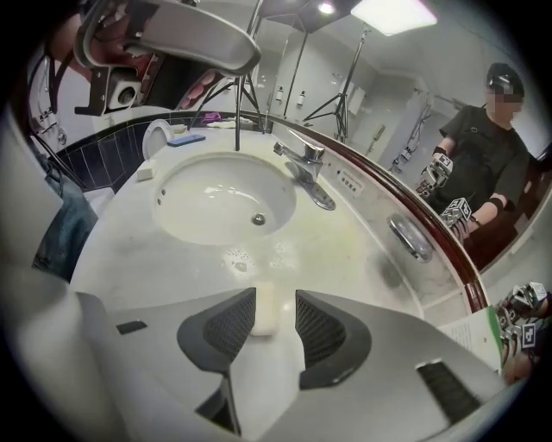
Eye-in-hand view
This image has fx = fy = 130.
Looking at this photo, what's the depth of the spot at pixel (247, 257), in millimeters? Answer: 173 millimeters.
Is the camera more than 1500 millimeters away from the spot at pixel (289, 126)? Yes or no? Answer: No.
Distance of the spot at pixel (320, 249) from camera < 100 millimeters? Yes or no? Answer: No.
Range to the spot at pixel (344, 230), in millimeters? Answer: 268 millimeters.
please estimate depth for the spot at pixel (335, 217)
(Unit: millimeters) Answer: 291 millimeters.
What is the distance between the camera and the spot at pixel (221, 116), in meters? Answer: 1.023 meters.
